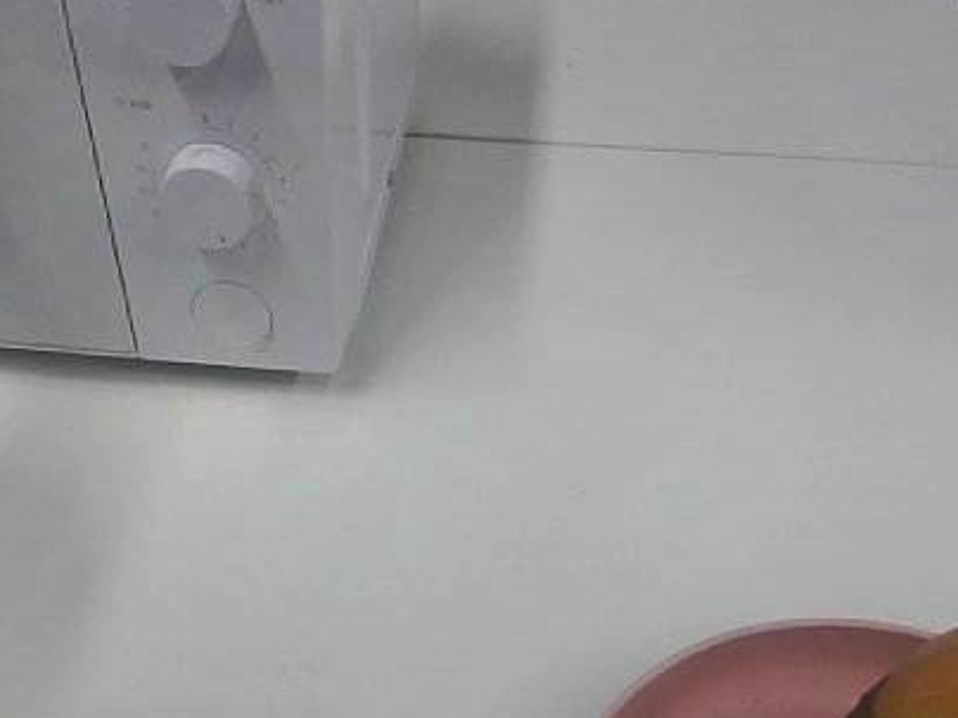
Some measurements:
Do you know how wide the larger white power knob near (214, 204) is? (Unit: inches) Format: JSON
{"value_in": 1.5}
